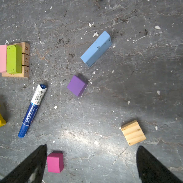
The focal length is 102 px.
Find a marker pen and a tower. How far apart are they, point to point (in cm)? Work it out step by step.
Marker pen: pixel (33, 109), depth ≈ 22.7 cm
Tower: pixel (15, 60), depth ≈ 23.1 cm
Difference across the image ≈ 11.2 cm
Depth difference = 23.1 - 22.7 = 0.4 cm
Straight-line distance = sqrt(difference across the image^2 + depth difference^2) = sqrt(11.2^2 + 0.4^2) = 11.2 cm
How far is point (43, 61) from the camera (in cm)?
24.4
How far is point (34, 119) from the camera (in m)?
0.245
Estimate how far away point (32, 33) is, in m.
0.255
